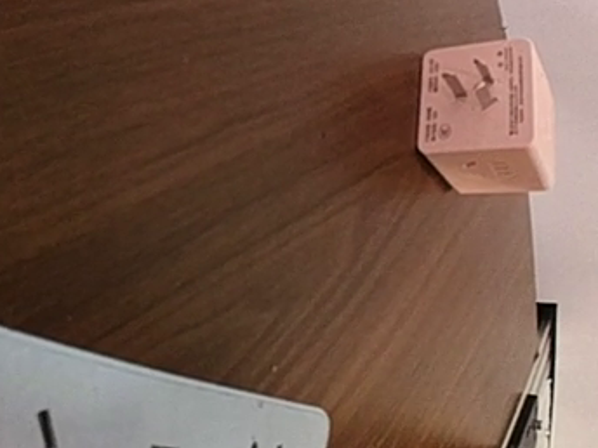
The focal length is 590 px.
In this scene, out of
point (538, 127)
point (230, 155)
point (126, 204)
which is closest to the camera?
point (126, 204)

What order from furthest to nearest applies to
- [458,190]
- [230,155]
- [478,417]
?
[478,417] > [458,190] > [230,155]

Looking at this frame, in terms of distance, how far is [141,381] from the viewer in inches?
3.88

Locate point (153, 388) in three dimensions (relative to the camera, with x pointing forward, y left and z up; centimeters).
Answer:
(10.1, 2.6, -3.0)

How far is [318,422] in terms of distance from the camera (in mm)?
145

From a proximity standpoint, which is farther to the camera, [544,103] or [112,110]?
[544,103]

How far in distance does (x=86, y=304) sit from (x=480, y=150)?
20.3 cm

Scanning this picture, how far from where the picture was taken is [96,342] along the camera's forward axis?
0.413 ft

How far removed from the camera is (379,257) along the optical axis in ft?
0.810

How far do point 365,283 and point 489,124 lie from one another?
0.328 feet

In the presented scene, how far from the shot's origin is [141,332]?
0.137 meters

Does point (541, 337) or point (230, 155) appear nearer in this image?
point (230, 155)

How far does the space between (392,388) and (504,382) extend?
0.234 m

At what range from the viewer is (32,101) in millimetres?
113

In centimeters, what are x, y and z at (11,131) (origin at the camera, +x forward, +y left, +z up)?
(10.9, 5.8, 2.0)

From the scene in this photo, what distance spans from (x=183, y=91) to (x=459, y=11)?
0.903ft

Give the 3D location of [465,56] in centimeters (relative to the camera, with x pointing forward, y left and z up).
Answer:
(28.4, -8.6, 8.5)

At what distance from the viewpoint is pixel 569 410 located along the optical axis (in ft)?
2.239

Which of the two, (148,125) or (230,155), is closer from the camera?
(148,125)

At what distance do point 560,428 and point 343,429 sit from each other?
24.32 inches

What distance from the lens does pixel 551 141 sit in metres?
0.295

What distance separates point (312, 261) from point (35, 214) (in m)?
0.107

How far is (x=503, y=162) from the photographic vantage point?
27.4 cm
